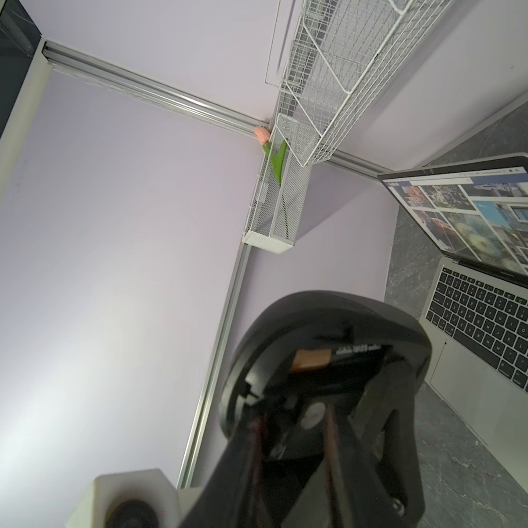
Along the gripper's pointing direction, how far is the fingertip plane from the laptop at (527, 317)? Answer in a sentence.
Along the gripper's pointing direction, the laptop at (527, 317) lies ahead of the fingertips by 10.1 inches.
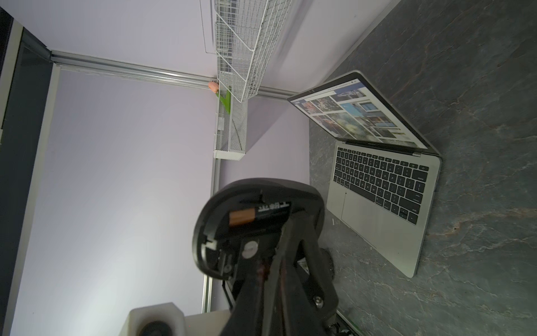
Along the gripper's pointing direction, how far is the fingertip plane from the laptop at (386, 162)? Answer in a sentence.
Along the gripper's pointing direction, the laptop at (386, 162) lies ahead of the fingertips by 12.1 inches.
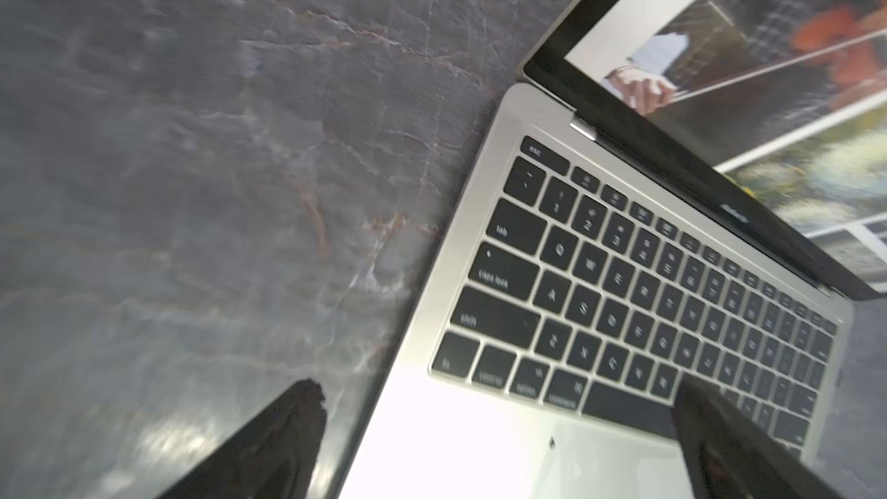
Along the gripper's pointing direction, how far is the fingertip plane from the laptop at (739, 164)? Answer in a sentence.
Along the gripper's pointing direction, the laptop at (739, 164) lies ahead of the fingertips by 3.9 inches.
